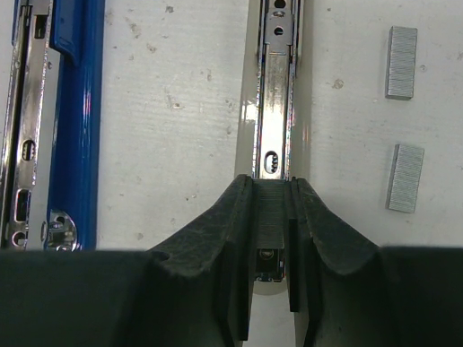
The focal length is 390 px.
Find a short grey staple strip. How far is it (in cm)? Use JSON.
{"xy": [409, 154], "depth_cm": 18.9}
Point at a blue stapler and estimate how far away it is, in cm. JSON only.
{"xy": [45, 195], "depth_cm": 16.7}
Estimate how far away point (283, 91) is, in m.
0.171
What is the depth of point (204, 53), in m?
0.198
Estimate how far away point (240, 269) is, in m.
0.088
